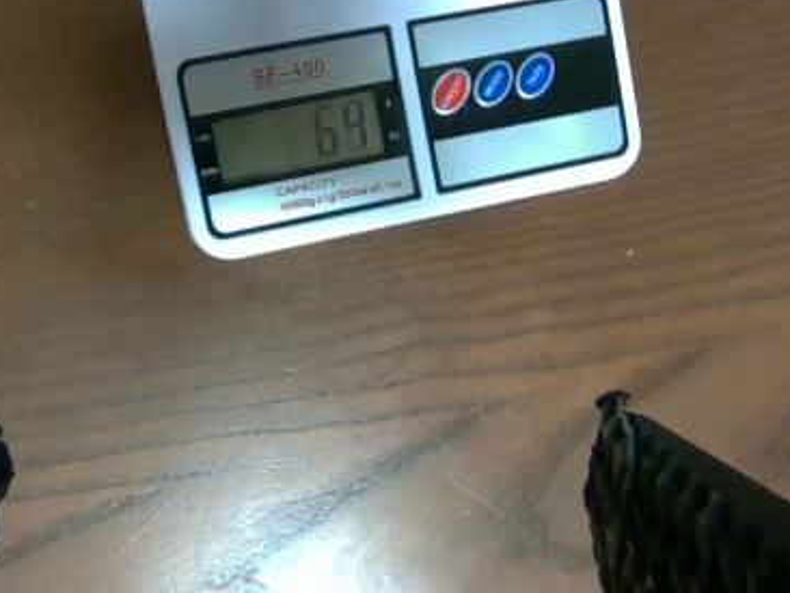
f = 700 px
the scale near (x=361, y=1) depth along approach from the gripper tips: 153mm.
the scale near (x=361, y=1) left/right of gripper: Right.
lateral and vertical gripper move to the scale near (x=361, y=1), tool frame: Right by 18mm, then up by 34mm.
